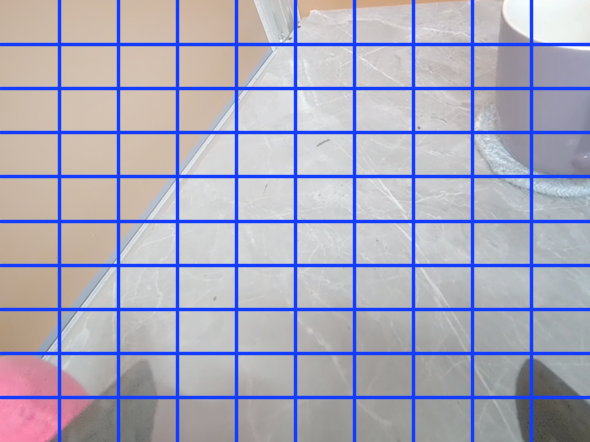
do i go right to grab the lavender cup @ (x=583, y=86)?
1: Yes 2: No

1

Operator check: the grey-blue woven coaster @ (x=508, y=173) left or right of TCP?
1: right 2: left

1

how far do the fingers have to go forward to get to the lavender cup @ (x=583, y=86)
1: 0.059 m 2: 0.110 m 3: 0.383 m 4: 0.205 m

2

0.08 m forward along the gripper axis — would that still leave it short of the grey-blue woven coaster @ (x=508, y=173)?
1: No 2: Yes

2

